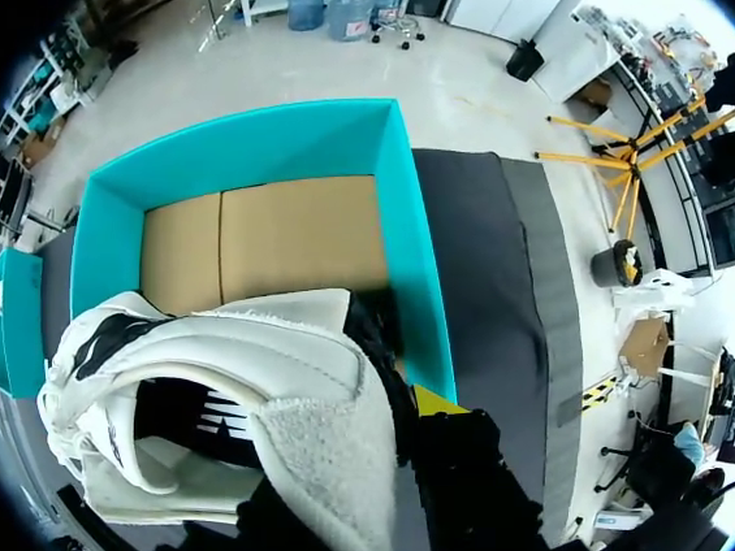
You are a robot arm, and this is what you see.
Judging from the image, how far is the point at x=454, y=217 from the point at x=450, y=66 (m)?
1.79

Could you estimate how far the point at x=450, y=66 is from the camera (m)?
1.42

Is the point at x=250, y=73 further away from the camera than the point at x=454, y=217? (yes/no)
Yes

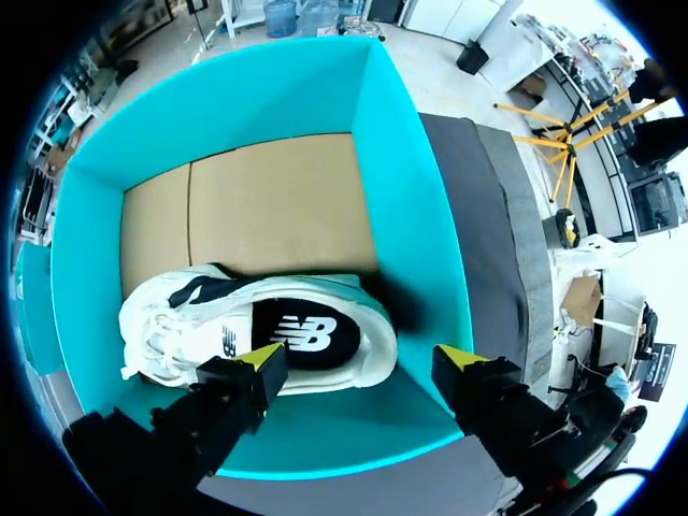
Judging from the image, how far is the point at x=424, y=167 from the point at x=493, y=346 (m)?
0.27

Could you estimate how far the black insole @ x=324, y=354 is from the camera (m)?
0.17

Is the point at x=373, y=413 further away from the camera than the point at x=335, y=149? (yes/no)
No

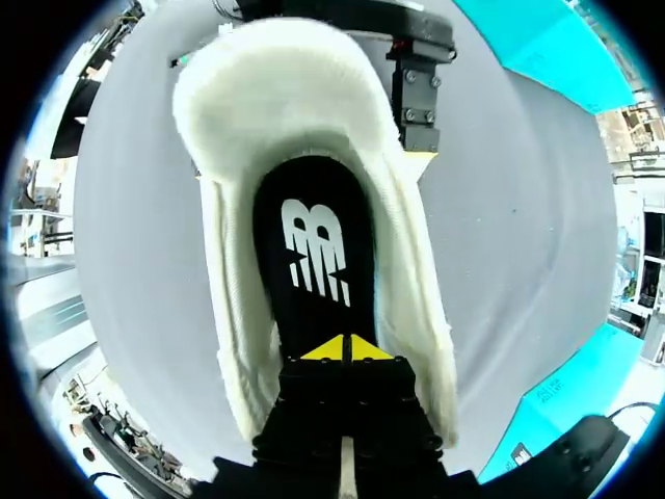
Judging from the image, how far is the point at x=430, y=186 from the black insole @ x=317, y=261 (m)?
0.09

Could you estimate how far the black insole @ x=317, y=261 is from the camera (m)?
0.11

Is the point at x=529, y=316 further away from the camera than the point at x=384, y=73? (yes/no)
Yes

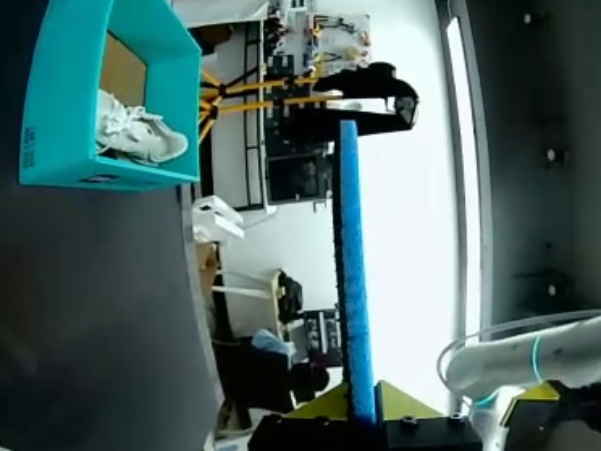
Judging from the image, how far is the point at x=139, y=299 from the point at x=533, y=303 (m)?
3.40

Could you estimate how far the point at x=139, y=299 is from the camera (m)?
0.63

Is the point at x=307, y=194 further away from the camera than the point at x=168, y=41? (yes/no)
Yes

